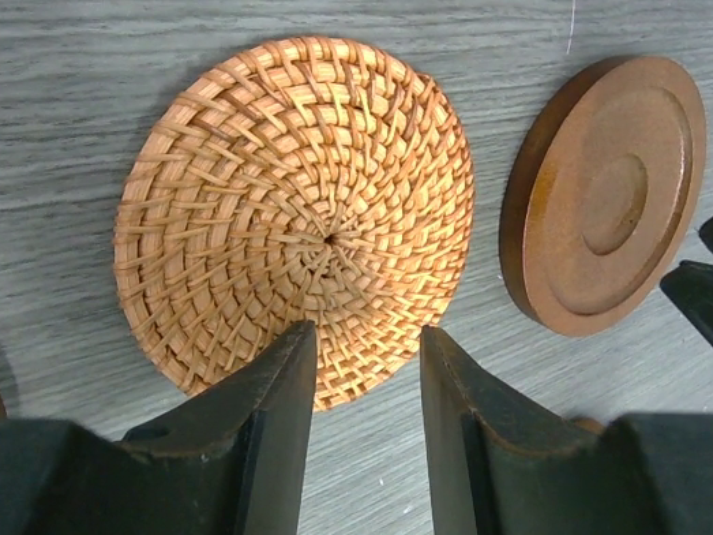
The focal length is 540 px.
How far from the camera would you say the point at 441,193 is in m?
0.160

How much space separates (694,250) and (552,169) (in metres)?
0.141

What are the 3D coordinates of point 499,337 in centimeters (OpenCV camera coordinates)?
(5.6, 2.7, 20.7)

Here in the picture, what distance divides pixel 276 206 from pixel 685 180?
18.3cm

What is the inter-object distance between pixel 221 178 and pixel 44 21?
0.044 metres

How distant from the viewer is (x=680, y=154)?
0.214m

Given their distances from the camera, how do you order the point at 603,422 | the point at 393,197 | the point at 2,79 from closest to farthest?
the point at 2,79 < the point at 393,197 < the point at 603,422

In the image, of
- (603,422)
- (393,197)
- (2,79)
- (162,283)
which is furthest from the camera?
(603,422)

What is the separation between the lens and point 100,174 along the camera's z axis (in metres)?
0.116

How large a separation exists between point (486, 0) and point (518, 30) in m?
0.016

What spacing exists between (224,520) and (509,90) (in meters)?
0.150

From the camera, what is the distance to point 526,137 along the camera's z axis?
0.177 m

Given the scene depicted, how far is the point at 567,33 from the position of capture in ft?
0.563

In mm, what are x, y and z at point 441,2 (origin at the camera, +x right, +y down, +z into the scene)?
(23, -72, 144)

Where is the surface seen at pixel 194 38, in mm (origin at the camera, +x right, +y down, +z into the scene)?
(-35, -50, 116)

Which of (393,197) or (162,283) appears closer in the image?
(162,283)

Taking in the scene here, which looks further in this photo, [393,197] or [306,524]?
[306,524]

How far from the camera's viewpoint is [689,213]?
0.233 metres

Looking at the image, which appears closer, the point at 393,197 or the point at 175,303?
the point at 175,303

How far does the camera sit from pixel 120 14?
0.108m

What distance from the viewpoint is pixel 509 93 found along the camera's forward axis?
167 millimetres

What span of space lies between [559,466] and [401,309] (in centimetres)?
12.4

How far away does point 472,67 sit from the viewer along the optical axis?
15.7 cm
